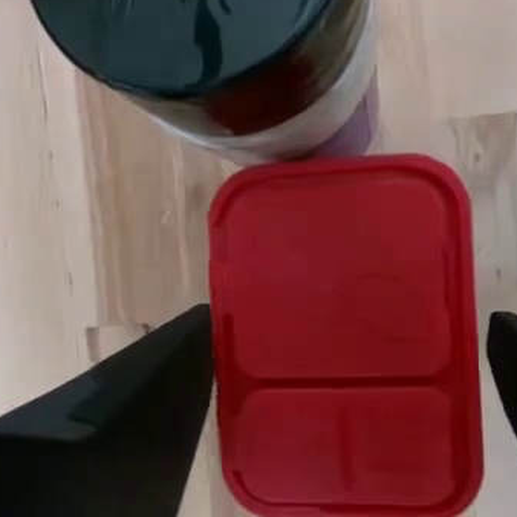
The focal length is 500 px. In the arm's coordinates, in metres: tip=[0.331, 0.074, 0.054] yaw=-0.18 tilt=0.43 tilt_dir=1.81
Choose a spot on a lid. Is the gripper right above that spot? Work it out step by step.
Lid: pixel (346, 323)
Going straight down, the gripper lands at: (356, 331)
Gap right in the image ≈ 0.000 m
Gap up in the image ≈ 0.004 m
Image right, in the arm's axes = (cos(yaw), sin(yaw)) = (cos(-0.18), sin(-0.18)) = (0.984, -0.179)
Image up, in the arm's axes = (-sin(yaw), cos(yaw)) = (0.179, 0.984)
Move = gap right × image right + gap up × image up = 0.000 × (0.984, -0.179) + 0.004 × (0.179, 0.984) = (0.001, 0.004) m
Goal = tip + move = (0.331, 0.074) + (0.001, 0.004) = (0.332, 0.078) m
Length of the move = √(0.001² + 0.004²) = 0.004 m
Lined up (within 0.02 m)? 0.004 < 0.02, so yes
